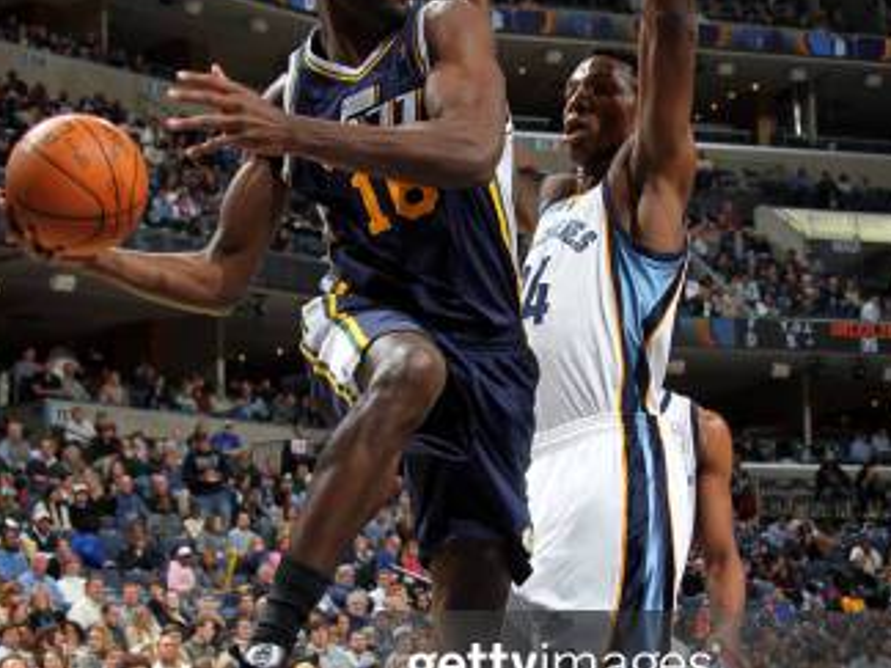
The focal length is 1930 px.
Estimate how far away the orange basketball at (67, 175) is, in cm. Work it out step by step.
Endpoints: (2, 184), (150, 184)
True size ~ 28.2 cm
Size in the image = 150 - 2 = 148 px
Distance = focal length * true size / size in the image = 1930 * 28.2 / 148 = 367.7 cm
